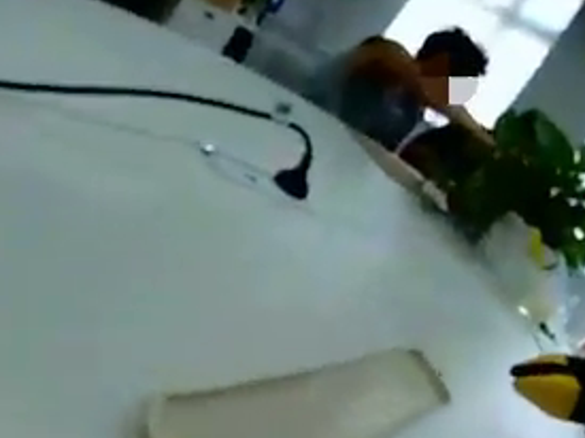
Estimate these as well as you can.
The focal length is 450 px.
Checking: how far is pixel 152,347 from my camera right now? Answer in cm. 17.3cm
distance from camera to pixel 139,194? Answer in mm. 263mm
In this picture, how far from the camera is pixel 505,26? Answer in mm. 2952mm
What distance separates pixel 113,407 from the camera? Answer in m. 0.138m
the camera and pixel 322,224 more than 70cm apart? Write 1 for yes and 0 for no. 0
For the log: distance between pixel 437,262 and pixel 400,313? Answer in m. 0.253m
